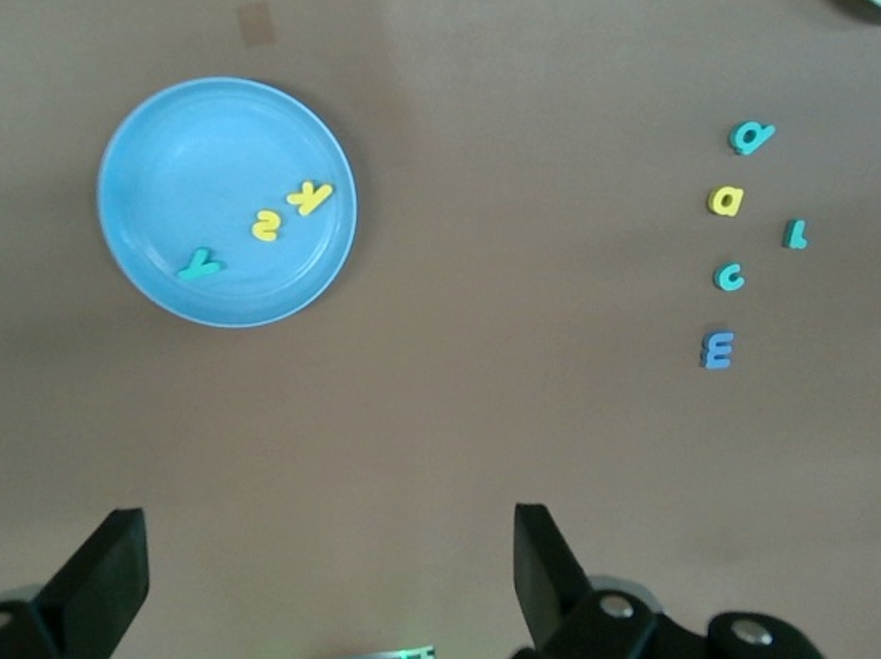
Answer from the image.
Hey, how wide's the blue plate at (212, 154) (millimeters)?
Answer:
198
